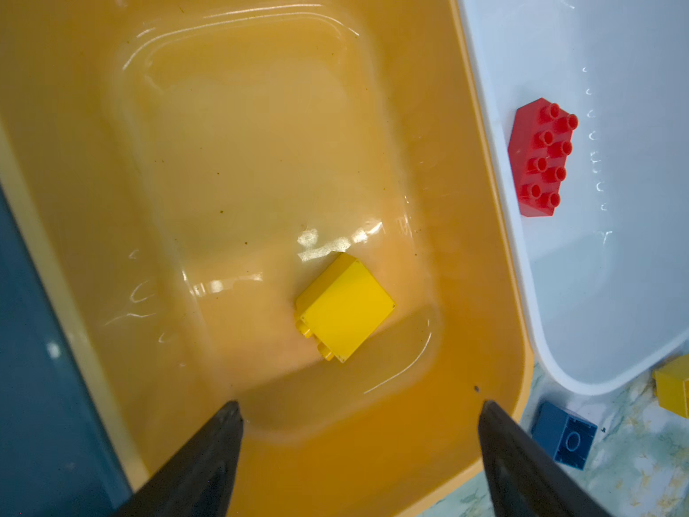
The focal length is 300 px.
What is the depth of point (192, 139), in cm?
15.1
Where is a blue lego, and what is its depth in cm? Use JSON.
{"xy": [562, 432], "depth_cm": 20.8}
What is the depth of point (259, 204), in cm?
16.2
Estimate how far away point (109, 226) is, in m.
0.115
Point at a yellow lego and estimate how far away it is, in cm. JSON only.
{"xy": [344, 304], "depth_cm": 14.4}
